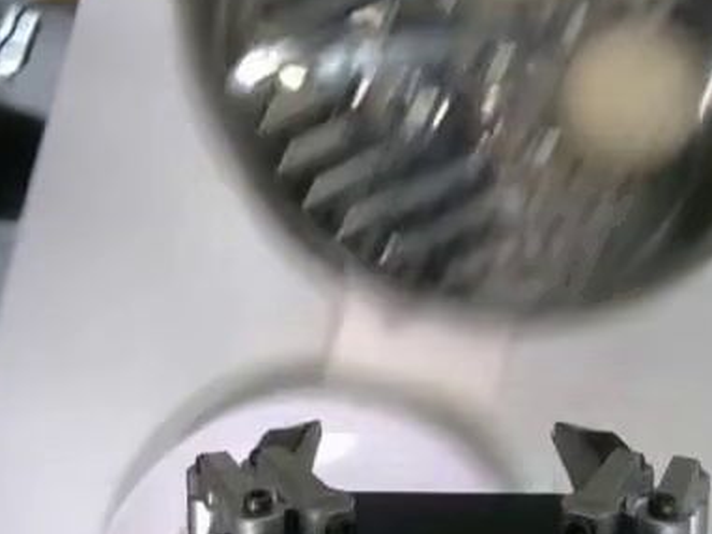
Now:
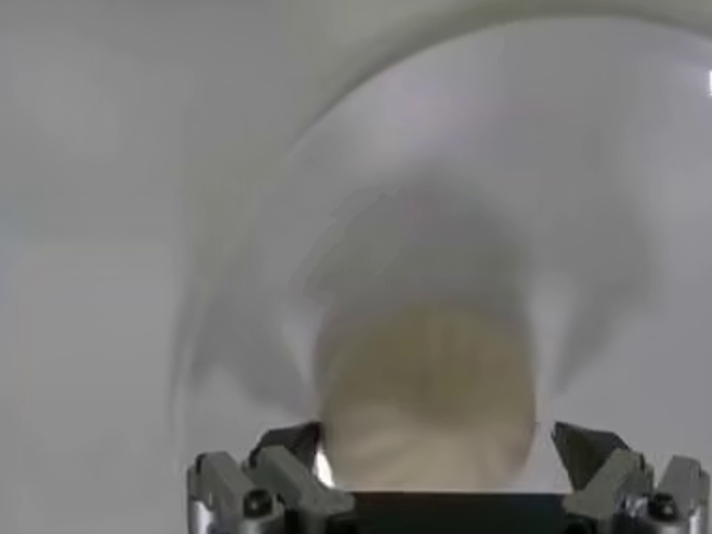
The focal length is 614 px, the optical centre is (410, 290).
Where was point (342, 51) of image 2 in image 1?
[244, 364]
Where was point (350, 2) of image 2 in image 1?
[255, 339]
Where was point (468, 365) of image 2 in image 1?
out of view
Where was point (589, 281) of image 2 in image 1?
hidden
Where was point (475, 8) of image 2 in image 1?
[322, 358]
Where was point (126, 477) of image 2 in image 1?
out of view
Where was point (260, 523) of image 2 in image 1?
on the gripper
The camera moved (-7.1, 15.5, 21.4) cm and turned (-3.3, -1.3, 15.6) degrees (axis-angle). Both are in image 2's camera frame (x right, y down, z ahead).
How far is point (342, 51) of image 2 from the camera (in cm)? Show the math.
Match in image 1: (244, 364)
Lens distortion: small
Corrected for the turn = (244, 364) rotated by (3.3, 1.3, -15.6) degrees = (281, 368)
Disparity in y = 368 − 51 = 317 px
Pixels from centre = 368 − 290 = 78 px
Depth = (focal length × move down − pixels from centre × move ahead) ÷ disparity = (614 × 15.5 − 78 × 21.4) ÷ 317 = (9517 − 1669.2) ÷ 317 = 7847.8 ÷ 317 = 24.8 cm
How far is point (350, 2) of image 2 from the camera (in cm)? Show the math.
Match in image 1: (255, 339)
Lens distortion: small
Corrected for the turn = (255, 339) rotated by (3.3, 1.3, -15.6) degrees = (284, 341)
Disparity in y = 341 − 2 = 339 px
Pixels from centre = 341 − 290 = 51 px
Depth = (focal length × move down − pixels from centre × move ahead) ÷ disparity = (614 × 15.5 − 51 × 21.4) ÷ 339 = (9517 − 1091.4) ÷ 339 = 8425.6 ÷ 339 = 24.9 cm
